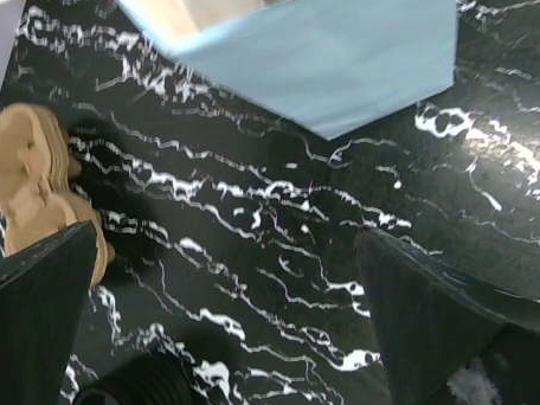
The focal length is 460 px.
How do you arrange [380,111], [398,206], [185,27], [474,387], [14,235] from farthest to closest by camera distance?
[14,235] > [398,206] > [380,111] > [185,27] > [474,387]

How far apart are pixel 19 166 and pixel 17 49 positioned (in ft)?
0.547

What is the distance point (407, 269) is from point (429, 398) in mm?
27

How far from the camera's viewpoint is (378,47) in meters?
0.232

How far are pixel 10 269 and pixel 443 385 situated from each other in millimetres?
92

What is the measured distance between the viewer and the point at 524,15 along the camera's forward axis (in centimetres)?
36.8

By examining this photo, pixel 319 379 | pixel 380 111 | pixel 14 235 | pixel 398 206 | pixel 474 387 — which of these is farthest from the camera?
pixel 14 235

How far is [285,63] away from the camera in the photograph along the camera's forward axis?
0.690 ft

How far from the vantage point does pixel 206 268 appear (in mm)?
468

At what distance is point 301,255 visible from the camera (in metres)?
0.434

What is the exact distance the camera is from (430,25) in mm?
226

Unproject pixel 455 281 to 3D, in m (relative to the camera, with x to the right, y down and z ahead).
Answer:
(0.039, 0.016, 0.101)

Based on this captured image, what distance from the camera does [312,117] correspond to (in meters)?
0.321

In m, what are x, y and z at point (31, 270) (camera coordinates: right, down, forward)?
(-0.053, 0.015, 0.099)

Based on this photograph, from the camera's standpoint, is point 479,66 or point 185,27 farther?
point 479,66

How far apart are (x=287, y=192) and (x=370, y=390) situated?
7.34 inches

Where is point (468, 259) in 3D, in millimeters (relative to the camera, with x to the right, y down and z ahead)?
(158, 45, 386)

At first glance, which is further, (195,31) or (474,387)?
(195,31)

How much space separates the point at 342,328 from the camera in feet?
1.384

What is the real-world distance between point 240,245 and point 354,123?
162 millimetres

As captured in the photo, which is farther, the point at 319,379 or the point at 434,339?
the point at 319,379

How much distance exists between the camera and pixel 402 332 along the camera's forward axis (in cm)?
11.5
